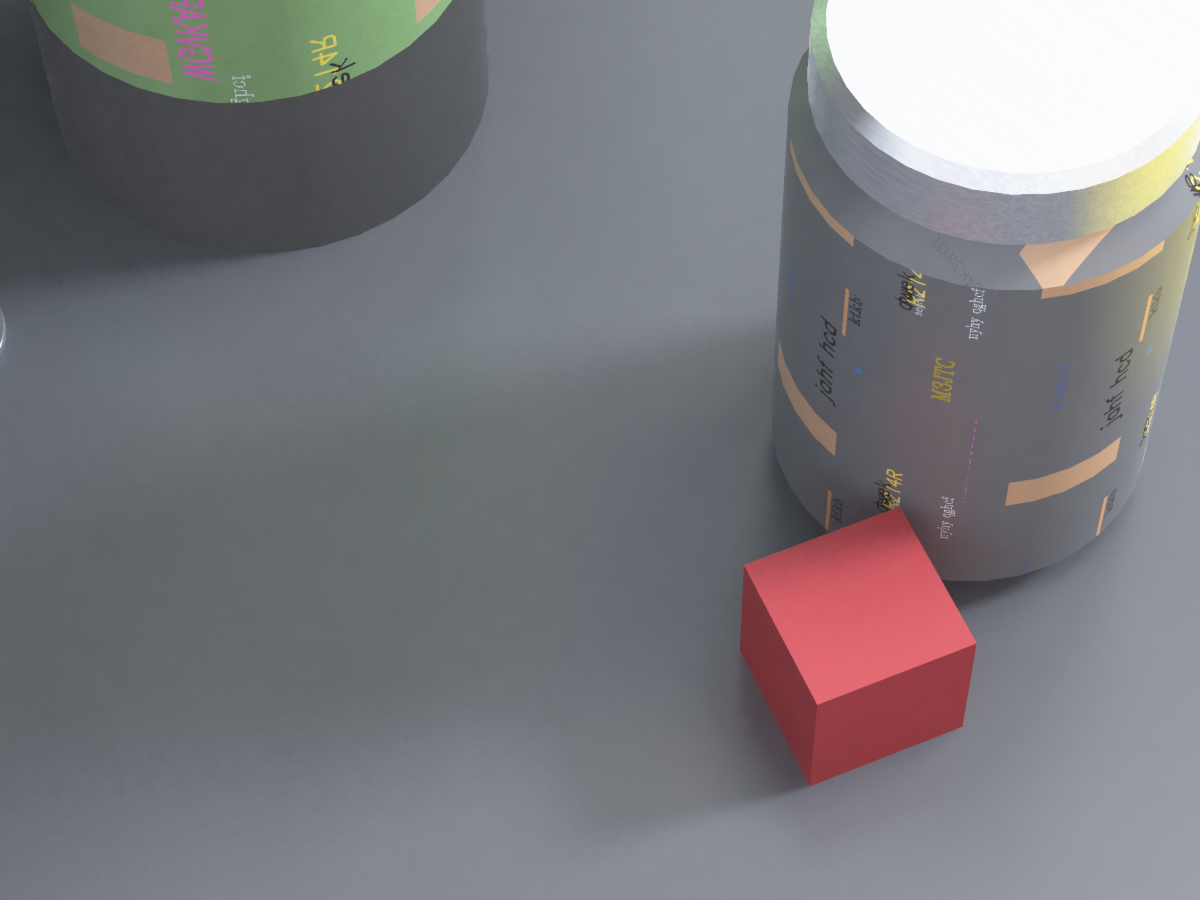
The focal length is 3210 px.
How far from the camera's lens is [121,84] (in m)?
0.513

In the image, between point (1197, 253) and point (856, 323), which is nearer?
point (856, 323)

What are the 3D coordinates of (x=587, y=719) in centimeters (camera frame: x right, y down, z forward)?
(-0.2, 4.1, 49.3)

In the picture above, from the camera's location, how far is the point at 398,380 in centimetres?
52.8

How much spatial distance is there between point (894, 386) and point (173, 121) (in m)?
0.131

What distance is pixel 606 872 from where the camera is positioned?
0.479 m

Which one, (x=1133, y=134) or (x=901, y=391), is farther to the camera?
(x=901, y=391)

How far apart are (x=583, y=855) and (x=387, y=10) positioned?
0.135m

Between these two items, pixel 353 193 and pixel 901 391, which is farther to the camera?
pixel 353 193

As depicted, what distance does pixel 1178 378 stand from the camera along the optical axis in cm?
52.6

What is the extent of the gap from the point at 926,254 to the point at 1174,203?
35 millimetres

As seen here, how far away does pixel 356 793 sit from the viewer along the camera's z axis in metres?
0.486

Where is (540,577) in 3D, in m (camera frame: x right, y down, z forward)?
(-0.009, 0.020, 0.507)

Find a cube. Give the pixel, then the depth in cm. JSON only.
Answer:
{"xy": [855, 645], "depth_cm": 47.0}

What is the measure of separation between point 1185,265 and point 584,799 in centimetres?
12.0

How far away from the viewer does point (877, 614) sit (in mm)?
472

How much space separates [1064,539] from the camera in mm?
495

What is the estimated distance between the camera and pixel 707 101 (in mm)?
559
